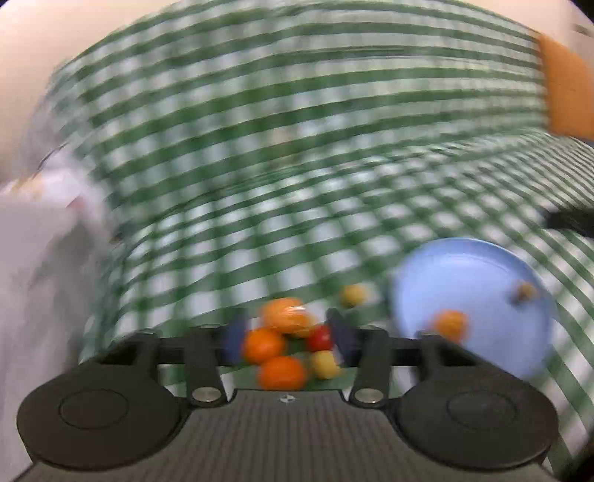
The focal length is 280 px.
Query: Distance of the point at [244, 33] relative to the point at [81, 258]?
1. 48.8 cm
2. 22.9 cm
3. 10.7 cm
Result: 1.
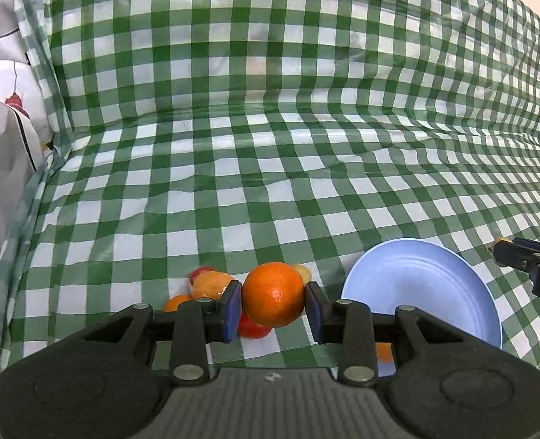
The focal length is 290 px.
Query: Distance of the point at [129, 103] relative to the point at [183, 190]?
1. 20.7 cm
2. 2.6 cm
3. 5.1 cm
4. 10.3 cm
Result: 1.
